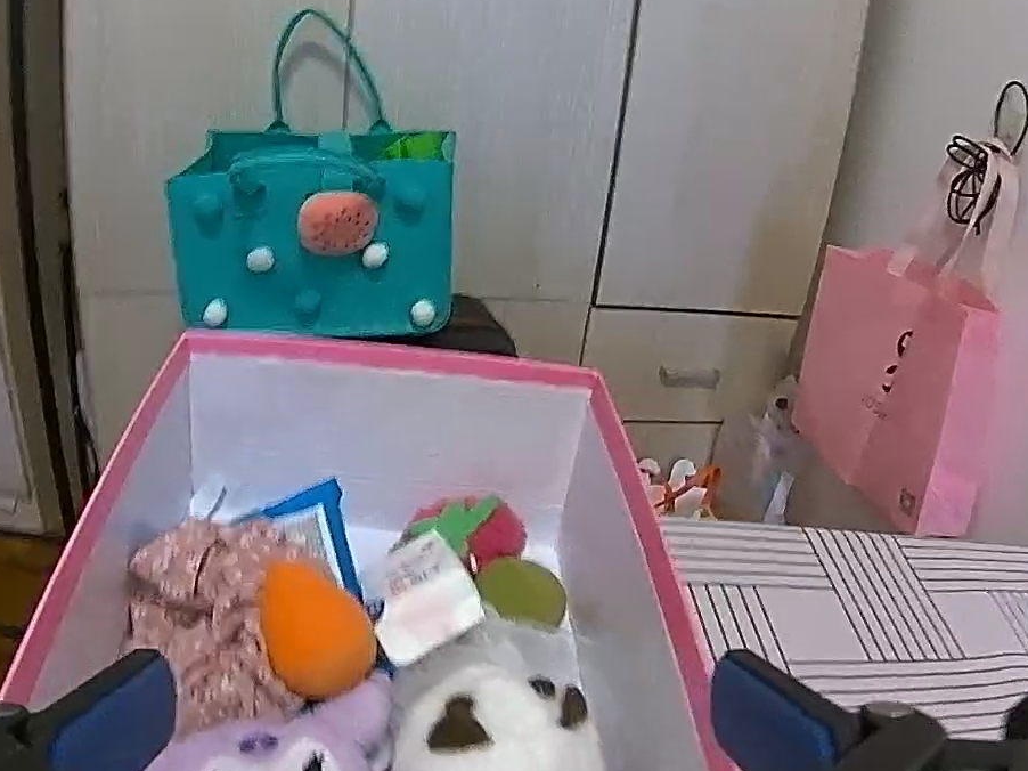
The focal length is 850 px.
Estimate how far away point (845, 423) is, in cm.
96.1
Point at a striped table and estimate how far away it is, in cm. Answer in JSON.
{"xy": [903, 606], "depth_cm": 44.7}
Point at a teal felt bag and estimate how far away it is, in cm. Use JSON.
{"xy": [243, 297], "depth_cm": 89.3}
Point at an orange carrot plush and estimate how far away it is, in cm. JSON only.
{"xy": [316, 629], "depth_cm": 29.6}
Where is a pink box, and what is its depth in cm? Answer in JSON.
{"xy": [650, 633], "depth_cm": 29.7}
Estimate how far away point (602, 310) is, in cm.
117.0
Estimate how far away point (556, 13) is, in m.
0.933
